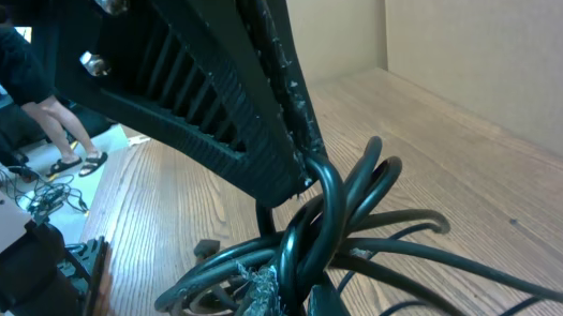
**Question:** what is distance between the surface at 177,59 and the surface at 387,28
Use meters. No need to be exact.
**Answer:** Just about 0.97 m.

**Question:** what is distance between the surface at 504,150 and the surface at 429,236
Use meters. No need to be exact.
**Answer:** Just about 0.25 m.

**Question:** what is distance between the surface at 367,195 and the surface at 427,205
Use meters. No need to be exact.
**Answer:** Just about 0.46 m.

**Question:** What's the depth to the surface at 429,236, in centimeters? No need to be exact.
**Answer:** It's about 46 cm away.

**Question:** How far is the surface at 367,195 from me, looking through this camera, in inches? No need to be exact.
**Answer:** Approximately 4 in.

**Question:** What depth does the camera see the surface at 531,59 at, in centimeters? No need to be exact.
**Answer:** It's roughly 54 cm from the lens.

